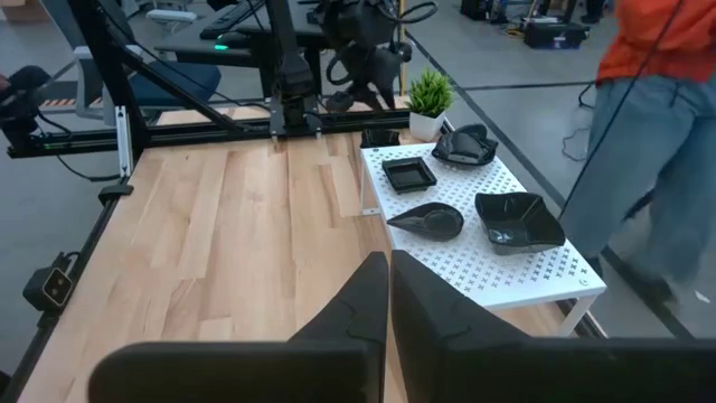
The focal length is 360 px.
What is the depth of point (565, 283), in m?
0.402
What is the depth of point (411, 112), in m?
0.850
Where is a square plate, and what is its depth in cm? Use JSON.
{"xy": [407, 174], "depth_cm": 53.6}
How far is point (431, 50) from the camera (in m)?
3.927
